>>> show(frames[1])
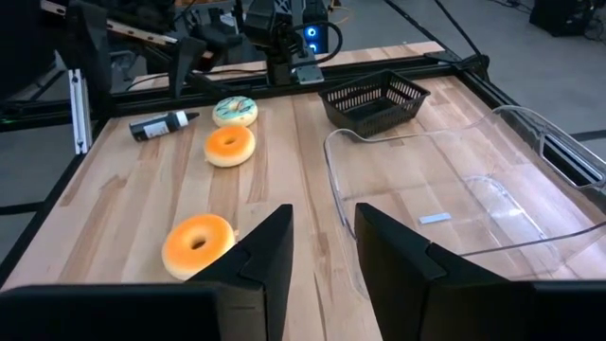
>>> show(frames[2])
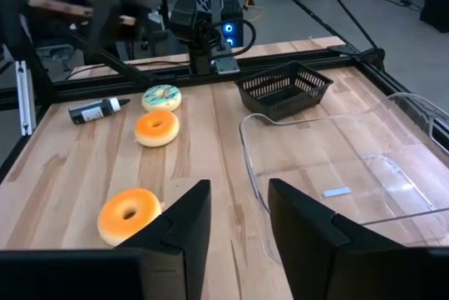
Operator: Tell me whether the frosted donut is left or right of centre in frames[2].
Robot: left
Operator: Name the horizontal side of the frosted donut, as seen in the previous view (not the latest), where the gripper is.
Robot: right
